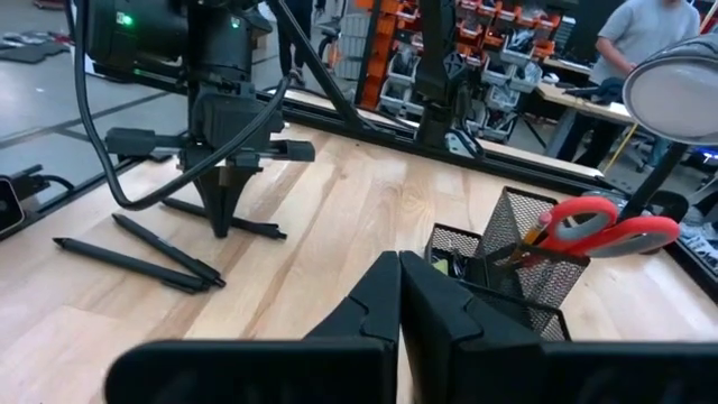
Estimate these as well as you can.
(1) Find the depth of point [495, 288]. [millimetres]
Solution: Maybe 319 millimetres.
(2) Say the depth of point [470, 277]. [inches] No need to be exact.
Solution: About 14 inches.
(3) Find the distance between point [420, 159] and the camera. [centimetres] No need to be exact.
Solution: Roughly 62 centimetres from the viewpoint.
